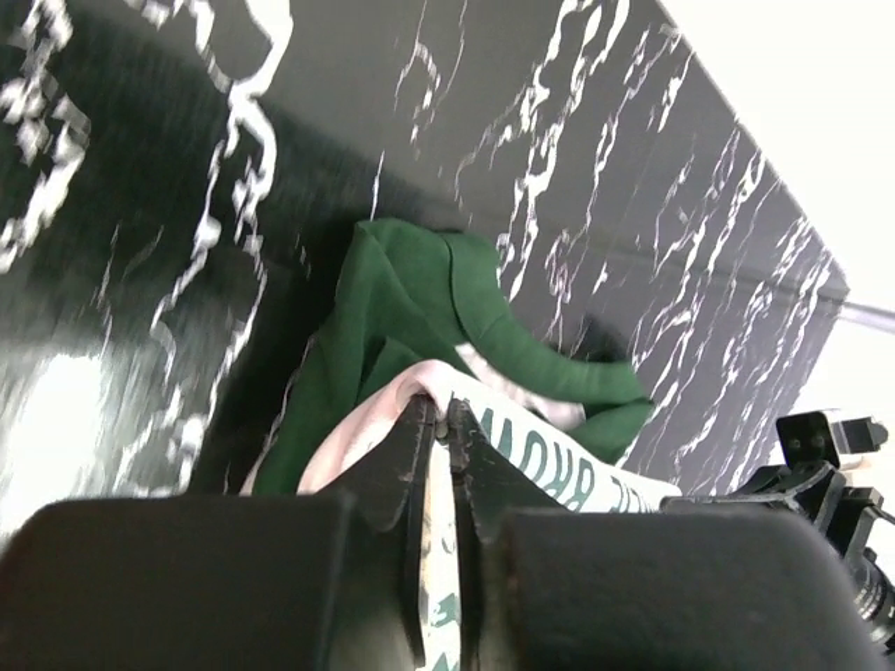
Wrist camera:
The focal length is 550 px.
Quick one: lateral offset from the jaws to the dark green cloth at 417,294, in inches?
0.5in left or so.

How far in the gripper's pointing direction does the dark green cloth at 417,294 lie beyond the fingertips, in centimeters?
8.0cm.

